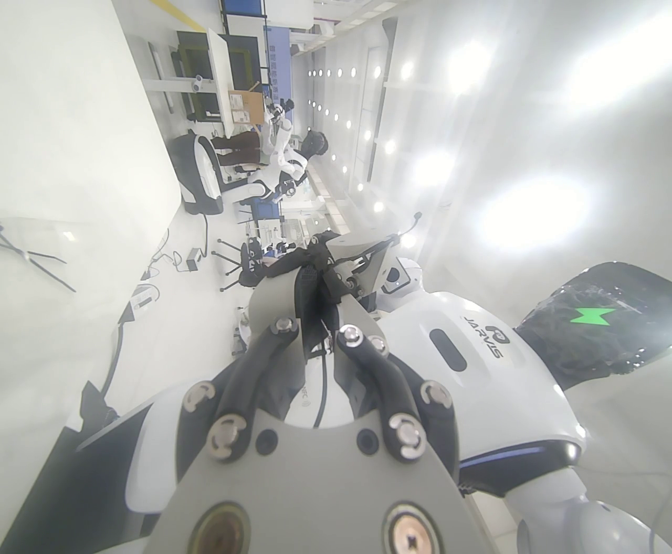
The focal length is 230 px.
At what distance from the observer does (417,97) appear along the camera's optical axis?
4.124 m

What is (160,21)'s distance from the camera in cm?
211.3

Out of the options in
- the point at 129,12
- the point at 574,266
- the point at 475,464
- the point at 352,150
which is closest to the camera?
the point at 475,464

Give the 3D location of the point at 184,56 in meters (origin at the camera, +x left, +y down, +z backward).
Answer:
(1.331, -2.092, -2.240)

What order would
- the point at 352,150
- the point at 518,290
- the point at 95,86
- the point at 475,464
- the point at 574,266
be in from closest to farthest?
1. the point at 475,464
2. the point at 95,86
3. the point at 574,266
4. the point at 518,290
5. the point at 352,150

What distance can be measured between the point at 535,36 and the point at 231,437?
454.3 cm

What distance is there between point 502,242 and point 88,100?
424.0 centimetres

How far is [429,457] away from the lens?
60 millimetres

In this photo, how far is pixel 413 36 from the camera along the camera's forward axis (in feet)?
12.995

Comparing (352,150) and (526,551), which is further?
(352,150)

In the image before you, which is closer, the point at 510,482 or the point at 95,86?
the point at 510,482

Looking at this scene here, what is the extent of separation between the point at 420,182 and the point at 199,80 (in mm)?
3890

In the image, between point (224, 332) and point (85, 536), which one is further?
point (224, 332)

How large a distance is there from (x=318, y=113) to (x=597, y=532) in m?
7.401

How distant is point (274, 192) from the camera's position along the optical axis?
258.9cm

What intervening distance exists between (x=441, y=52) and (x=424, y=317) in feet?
16.470

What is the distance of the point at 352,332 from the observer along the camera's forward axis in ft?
0.315

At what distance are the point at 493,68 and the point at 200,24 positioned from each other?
3952 millimetres

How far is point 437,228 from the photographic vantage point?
4.309m

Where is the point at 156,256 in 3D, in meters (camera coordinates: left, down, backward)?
(1.190, -0.134, -1.675)

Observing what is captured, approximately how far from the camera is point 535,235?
303.3 centimetres

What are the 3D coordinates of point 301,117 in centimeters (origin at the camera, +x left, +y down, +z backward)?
(55.5, -404.2, -601.9)

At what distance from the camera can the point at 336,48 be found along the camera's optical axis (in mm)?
5602
